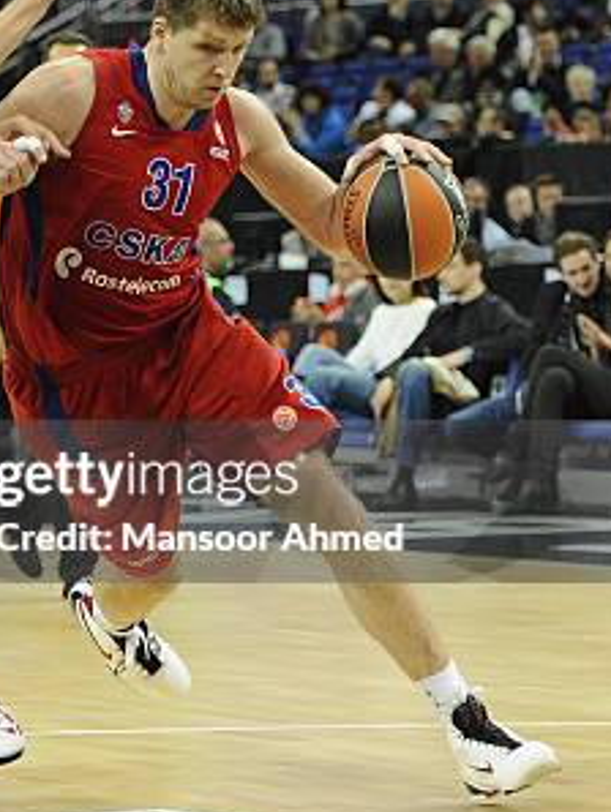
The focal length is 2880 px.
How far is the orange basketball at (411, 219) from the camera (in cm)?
617.2
